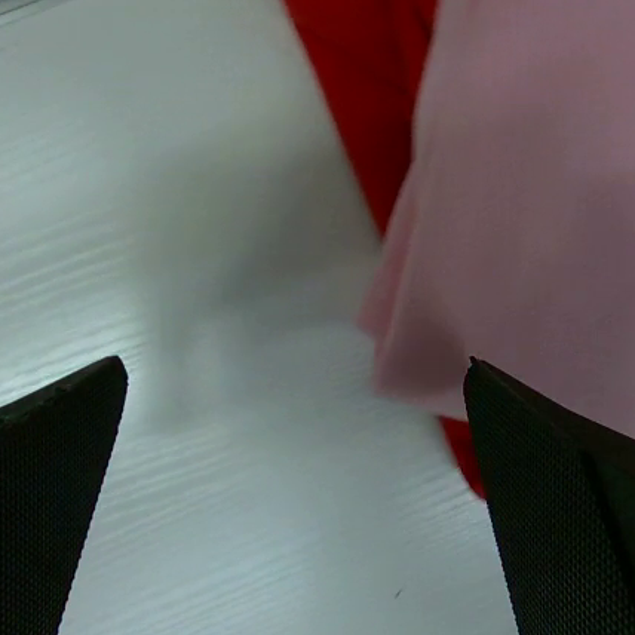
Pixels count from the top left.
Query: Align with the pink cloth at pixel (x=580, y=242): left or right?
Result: right
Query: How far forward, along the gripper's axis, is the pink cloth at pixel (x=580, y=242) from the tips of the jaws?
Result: 57 millimeters
